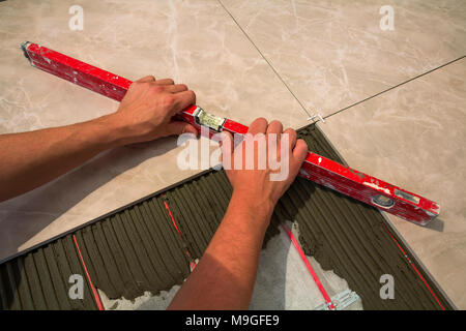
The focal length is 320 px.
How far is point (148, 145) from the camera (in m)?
0.487
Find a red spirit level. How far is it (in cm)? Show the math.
Position in the image: (213, 123)
Endpoints: (21, 46), (434, 216)
Apparent span = sqrt((434 - 21)^2 + (216 - 46)^2) = 447 px
Actual span ≈ 59.0 cm
Depth = focal length * actual span / apparent span = 320 * 59.0 / 447 = 42.2 cm
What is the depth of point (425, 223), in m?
0.423
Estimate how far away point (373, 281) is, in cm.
40.0
